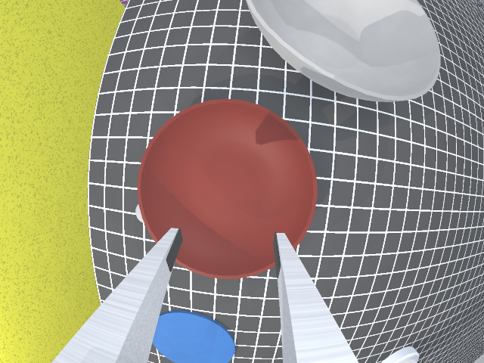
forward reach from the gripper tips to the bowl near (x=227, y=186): 69 millimetres
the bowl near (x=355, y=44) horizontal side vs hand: Right
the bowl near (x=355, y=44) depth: 163 millimetres
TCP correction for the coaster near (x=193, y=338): Left 46 millimetres, down 162 millimetres
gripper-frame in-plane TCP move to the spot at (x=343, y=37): Right 108 millimetres, up 134 millimetres
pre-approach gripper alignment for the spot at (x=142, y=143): Left 87 millimetres, up 27 millimetres
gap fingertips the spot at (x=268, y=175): 78 millimetres
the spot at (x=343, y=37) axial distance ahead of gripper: 132 millimetres
